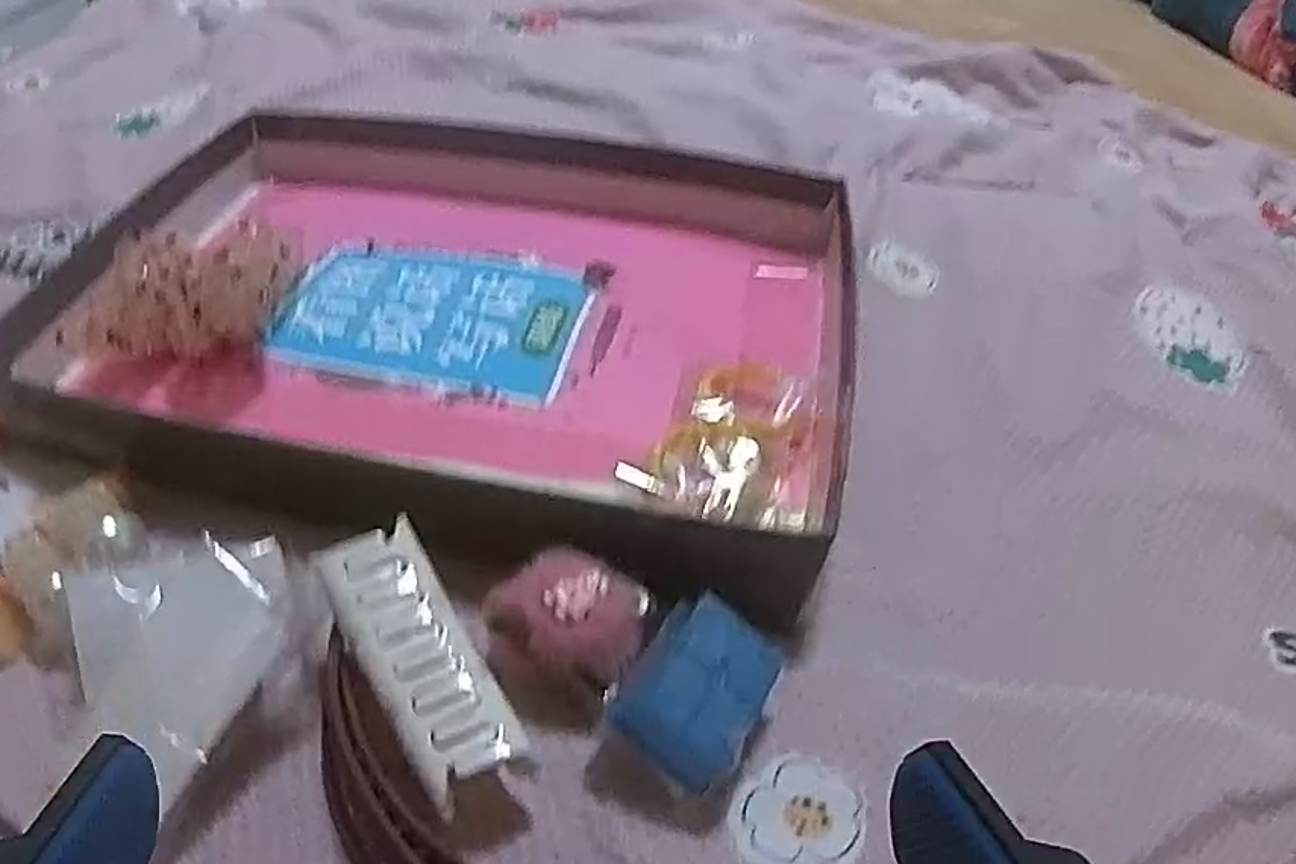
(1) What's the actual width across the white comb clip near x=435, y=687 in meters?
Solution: 0.026 meters
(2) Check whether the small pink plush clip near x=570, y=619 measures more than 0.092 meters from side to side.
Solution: no
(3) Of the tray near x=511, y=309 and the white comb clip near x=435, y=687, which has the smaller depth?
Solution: the white comb clip
